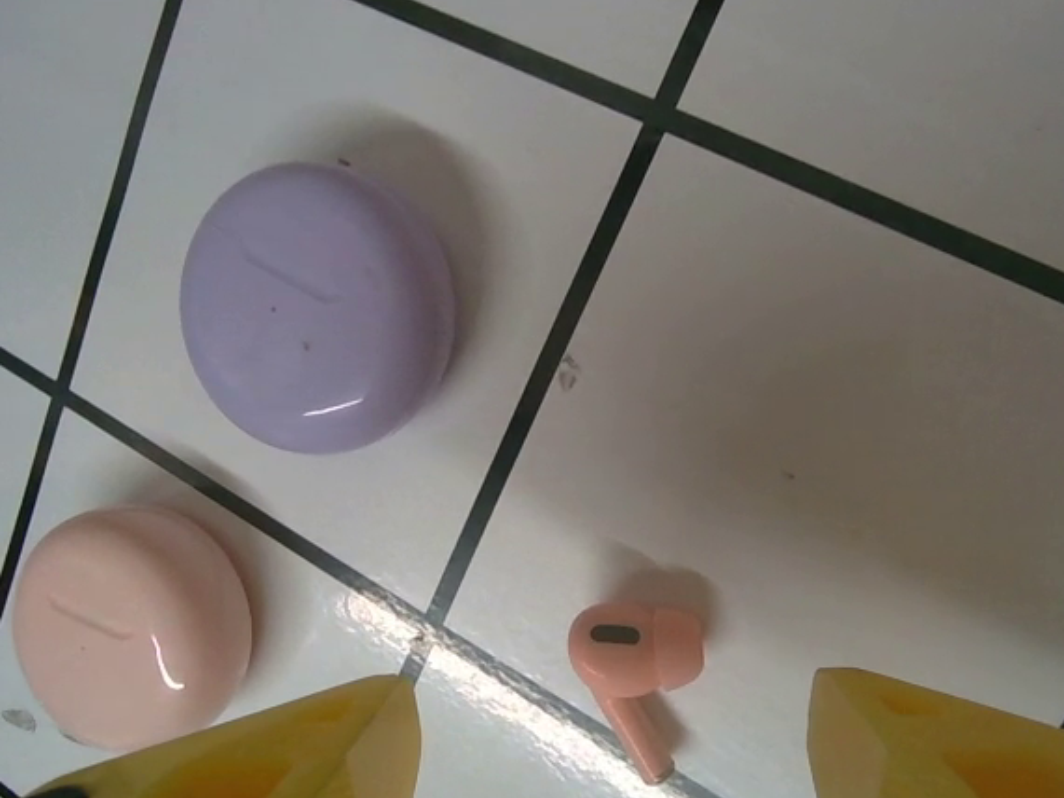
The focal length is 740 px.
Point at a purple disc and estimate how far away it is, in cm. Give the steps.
Pixel: (317, 280)
Edges: (317, 165), (317, 452)
Size in the image = 452 - 165 = 287 px
Real size ≈ 4.7 cm
Depth = focal length × real size / size in the image = 740 × 4.7 / 287 = 12.1 cm
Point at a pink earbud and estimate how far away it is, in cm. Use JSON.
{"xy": [630, 653], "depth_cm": 11.6}
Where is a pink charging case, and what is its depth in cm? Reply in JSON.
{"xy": [131, 612], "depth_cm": 13.6}
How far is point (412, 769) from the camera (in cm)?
9.2
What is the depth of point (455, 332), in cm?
13.2
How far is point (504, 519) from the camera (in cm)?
13.3
